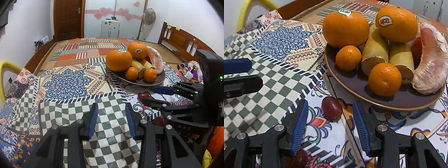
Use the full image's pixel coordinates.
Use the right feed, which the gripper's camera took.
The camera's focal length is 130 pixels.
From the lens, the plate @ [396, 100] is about 13.0 cm away.
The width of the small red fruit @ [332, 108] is 2.4 cm.
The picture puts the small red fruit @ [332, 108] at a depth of 13.5 cm.
